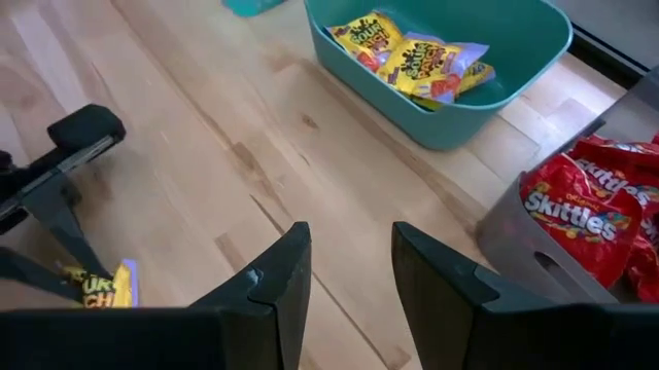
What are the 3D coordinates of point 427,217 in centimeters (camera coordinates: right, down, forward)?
(8.1, 2.8, 27.0)

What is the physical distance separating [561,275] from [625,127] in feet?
0.54

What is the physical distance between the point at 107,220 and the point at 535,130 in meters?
0.38

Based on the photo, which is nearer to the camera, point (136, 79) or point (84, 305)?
point (84, 305)

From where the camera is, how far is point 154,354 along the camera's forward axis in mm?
34

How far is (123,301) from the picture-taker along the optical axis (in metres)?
0.23

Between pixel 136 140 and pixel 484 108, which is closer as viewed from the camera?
pixel 484 108

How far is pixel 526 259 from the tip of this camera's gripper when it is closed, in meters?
0.15

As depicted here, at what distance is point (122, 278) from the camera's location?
0.759 ft

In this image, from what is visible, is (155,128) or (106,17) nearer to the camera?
(155,128)

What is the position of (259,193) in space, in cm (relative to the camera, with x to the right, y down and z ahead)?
(-5.6, 0.9, 27.6)

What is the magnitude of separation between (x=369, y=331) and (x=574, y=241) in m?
0.15

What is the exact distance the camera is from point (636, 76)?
0.32 meters

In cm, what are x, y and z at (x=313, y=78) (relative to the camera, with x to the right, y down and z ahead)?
(-1.4, -10.4, 33.3)

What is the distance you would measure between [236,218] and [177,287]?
0.07 m

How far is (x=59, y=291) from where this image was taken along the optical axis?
0.696 ft

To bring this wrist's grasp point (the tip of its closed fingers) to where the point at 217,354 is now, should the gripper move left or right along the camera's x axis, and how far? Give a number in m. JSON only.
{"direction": "left", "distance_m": 0.022}

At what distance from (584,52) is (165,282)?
1.487 feet

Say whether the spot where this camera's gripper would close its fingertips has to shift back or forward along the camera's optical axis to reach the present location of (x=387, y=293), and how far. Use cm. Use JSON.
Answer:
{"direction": "forward", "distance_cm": 13.3}

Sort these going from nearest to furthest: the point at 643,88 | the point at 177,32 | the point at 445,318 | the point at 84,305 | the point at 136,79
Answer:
the point at 445,318
the point at 84,305
the point at 643,88
the point at 136,79
the point at 177,32

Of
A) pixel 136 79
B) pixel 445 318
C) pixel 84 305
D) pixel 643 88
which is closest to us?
pixel 445 318

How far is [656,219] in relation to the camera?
24.0 centimetres

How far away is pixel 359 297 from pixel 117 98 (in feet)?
0.95

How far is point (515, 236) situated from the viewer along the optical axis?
209 mm

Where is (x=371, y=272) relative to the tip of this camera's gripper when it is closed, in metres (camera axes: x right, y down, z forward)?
(0.022, 0.048, 0.140)

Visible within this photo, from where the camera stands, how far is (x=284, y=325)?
2.47 inches

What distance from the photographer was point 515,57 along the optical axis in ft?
0.99
